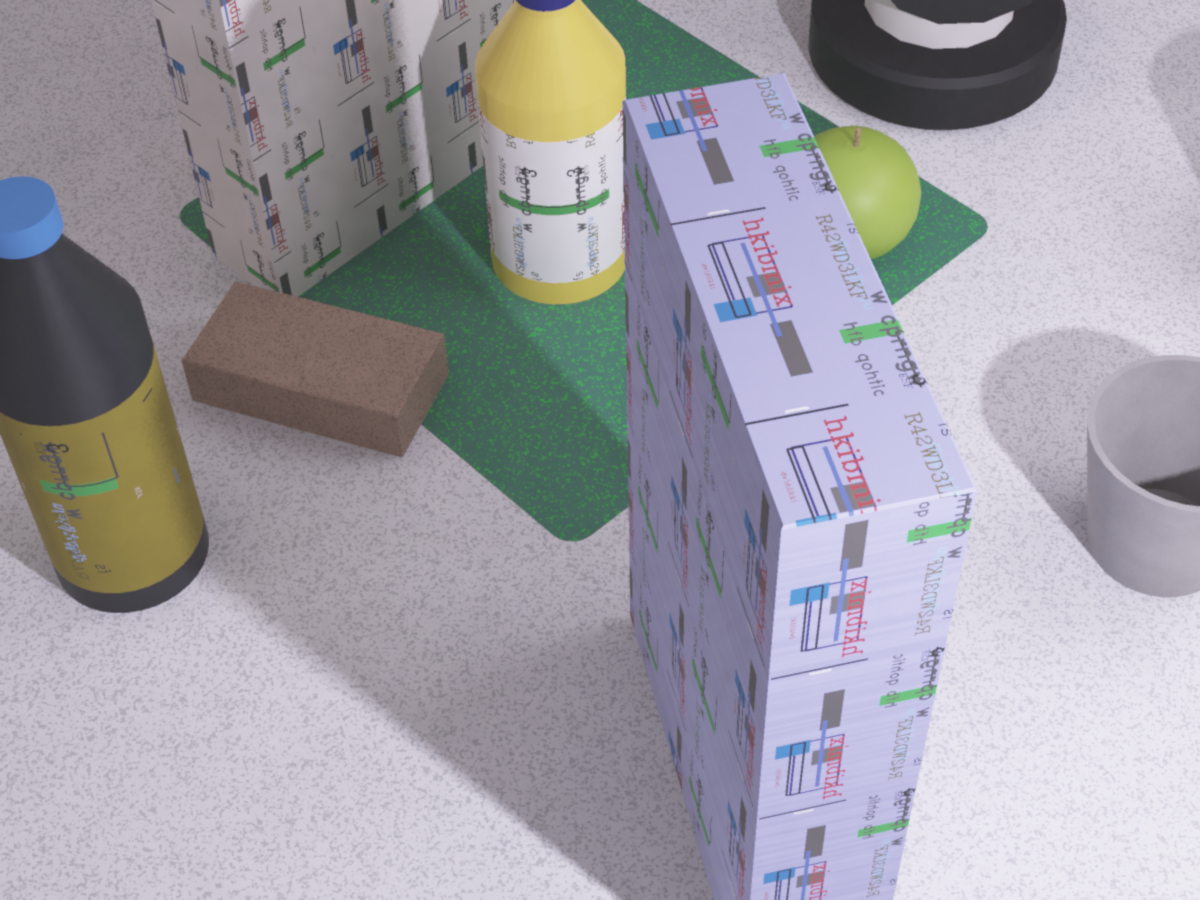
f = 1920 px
In this image, the depth of the box seen at [779, 499] is roughly 50 cm.
Along the camera's viewing axis, the bottle seen at [90, 417] is 74 cm out.
The camera's distance to the spot at pixel [667, 387] comes out to 63 cm.
The spot at pixel [214, 255] appears at a camera distance of 97 cm.
Looking through the camera, the spot at pixel [360, 211] is about 95 cm away.
